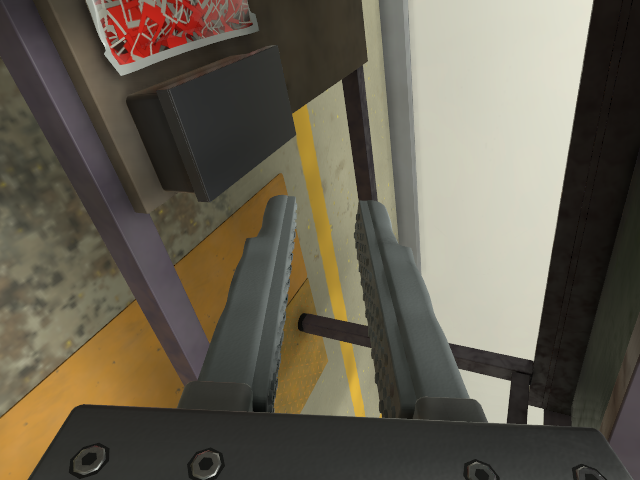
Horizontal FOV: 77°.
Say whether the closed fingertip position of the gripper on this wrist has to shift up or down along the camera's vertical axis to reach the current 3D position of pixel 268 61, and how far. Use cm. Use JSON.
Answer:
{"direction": "up", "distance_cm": 14.1}

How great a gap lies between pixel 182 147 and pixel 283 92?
0.423 feet

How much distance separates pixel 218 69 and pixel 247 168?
7.7cm

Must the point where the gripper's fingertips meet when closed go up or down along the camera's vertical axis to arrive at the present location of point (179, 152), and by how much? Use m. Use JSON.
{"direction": "up", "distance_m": 0.051}

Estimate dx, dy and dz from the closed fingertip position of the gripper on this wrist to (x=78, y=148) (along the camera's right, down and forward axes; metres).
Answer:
(-0.165, -0.052, 0.103)

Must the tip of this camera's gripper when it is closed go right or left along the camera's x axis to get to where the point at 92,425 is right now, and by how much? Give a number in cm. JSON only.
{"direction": "left", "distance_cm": 3.5}

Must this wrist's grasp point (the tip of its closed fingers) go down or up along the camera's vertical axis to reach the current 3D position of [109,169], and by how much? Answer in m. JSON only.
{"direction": "up", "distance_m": 0.041}

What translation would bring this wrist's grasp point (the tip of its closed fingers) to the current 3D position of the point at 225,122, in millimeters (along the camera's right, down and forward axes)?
(-73, -78, 134)

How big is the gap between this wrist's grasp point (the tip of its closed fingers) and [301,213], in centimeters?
92.1

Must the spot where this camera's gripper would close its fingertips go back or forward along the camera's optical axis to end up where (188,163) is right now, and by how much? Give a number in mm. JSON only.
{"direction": "forward", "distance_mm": 115}

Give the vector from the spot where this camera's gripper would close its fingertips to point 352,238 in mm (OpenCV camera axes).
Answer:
(112, 4, 1260)

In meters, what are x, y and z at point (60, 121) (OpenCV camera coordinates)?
(-0.168, -0.077, 0.262)

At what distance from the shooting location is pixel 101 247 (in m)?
0.579

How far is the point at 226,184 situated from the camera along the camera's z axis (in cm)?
31.0

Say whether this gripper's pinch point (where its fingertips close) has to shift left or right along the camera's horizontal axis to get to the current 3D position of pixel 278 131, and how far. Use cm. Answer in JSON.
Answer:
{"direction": "left", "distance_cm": 4.0}

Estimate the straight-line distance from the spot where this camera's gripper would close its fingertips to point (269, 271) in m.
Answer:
0.061

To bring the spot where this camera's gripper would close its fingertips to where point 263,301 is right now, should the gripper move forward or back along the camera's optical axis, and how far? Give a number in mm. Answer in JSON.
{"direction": "back", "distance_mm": 67}

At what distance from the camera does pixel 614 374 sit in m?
0.562

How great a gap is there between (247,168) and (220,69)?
77 mm

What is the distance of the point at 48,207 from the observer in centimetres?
50.9
